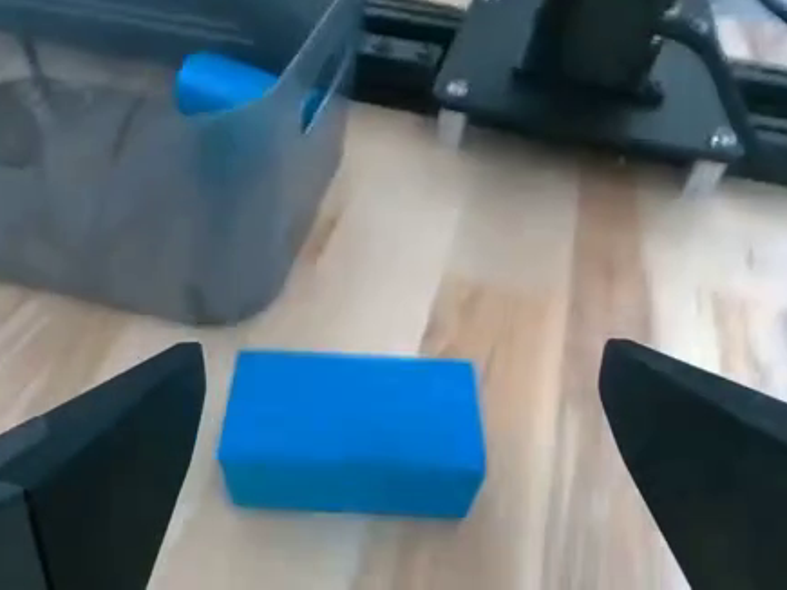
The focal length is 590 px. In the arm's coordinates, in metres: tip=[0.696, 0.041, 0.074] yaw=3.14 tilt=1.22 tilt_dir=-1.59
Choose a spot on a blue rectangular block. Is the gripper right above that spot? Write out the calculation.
Blue rectangular block: at (351, 431)
Where the gripper would land: (390, 464)
Error right in the image ≈ -0.009 m
Error up in the image ≈ 0.007 m
Image right, in the arm's axes = (cos(yaw), sin(yaw)) = (cos(3.14), sin(3.14)) = (-1.000, 0.002)
Image up, in the arm's axes = (-sin(yaw), cos(yaw)) = (-0.002, -1.000)
Move = error right · image right + error up · image up = -0.009 · (-1.000, 0.002) + 0.007 · (-0.002, -1.000) = (0.009, -0.007) m
New position = tip + move = (0.696, 0.041) + (0.009, -0.007) = (0.705, 0.034) m
Distance to move = √(0.009² + (-0.007)²) = 0.011 m
Lined up (within 0.02 m)? 0.011 < 0.02, so yes
